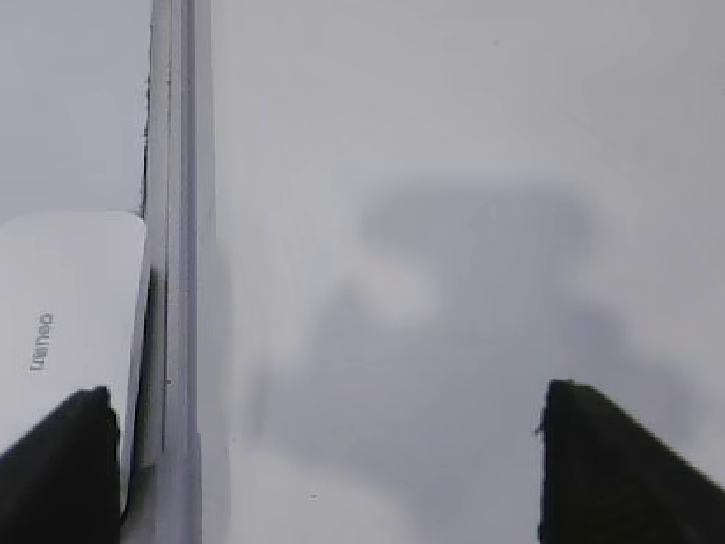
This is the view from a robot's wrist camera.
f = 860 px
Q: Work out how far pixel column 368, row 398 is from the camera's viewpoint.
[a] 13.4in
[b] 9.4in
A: [a]
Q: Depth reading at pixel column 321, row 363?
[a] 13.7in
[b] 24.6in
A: [a]
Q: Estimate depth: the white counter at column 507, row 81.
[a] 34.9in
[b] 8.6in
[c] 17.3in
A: [c]
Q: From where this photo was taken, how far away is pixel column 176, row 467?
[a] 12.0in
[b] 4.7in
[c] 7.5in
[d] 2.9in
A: [a]
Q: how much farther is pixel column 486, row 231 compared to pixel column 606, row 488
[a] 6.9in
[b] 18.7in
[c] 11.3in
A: [c]
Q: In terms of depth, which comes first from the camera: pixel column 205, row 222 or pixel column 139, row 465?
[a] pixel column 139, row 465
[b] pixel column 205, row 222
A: [a]
